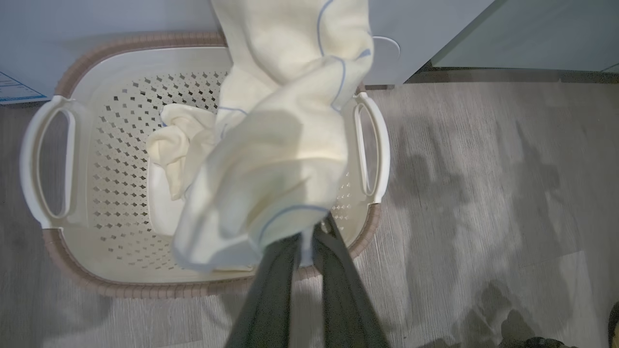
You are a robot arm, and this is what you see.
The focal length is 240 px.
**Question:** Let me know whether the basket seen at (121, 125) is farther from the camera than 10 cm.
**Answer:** Yes

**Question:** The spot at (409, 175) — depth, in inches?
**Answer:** Maybe 16.6 in.

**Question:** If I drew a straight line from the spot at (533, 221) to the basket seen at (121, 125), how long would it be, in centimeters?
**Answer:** Approximately 71.8 cm.

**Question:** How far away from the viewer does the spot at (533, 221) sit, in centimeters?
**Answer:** The spot at (533, 221) sits about 45.5 cm away.

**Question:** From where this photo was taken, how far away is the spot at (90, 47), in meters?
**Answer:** 0.230 m or so.

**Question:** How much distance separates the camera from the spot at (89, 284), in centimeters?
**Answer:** 18.1 cm, roughly.

